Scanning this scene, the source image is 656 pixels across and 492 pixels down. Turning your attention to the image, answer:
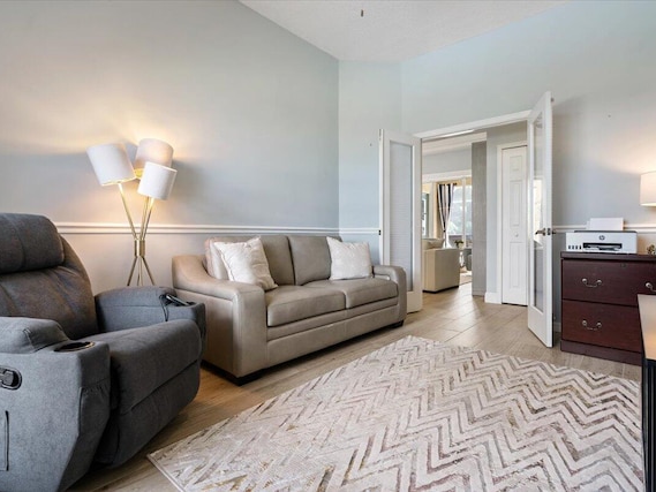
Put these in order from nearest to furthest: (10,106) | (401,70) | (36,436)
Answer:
(36,436)
(10,106)
(401,70)

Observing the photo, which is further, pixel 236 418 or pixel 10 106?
pixel 10 106

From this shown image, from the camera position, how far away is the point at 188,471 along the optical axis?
4.50ft

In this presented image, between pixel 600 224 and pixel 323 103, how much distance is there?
121 inches

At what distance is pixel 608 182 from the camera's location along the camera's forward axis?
9.62ft

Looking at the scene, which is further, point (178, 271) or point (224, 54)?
point (224, 54)

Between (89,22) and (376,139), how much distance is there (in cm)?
285

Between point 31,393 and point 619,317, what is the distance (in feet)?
10.9

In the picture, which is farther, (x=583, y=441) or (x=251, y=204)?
(x=251, y=204)

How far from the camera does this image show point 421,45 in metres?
3.93

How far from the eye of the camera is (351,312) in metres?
2.86

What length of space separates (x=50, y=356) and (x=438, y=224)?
9.33 m

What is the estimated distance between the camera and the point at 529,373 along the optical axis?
7.25ft

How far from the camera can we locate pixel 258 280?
2.64 metres

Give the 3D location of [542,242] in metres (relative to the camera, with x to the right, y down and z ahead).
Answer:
(1.87, -0.03, 2.95)

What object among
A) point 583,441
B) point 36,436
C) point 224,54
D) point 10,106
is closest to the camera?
point 36,436

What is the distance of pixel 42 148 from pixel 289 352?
202 cm

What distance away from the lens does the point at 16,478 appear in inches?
45.8

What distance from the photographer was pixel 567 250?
2.74 metres

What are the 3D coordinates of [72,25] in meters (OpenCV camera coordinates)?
(-1.65, -1.42, 2.33)

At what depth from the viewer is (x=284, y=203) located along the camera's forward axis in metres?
3.73

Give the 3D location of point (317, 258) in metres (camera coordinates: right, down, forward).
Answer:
(-0.10, 0.13, 3.46)

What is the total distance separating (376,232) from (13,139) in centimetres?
321
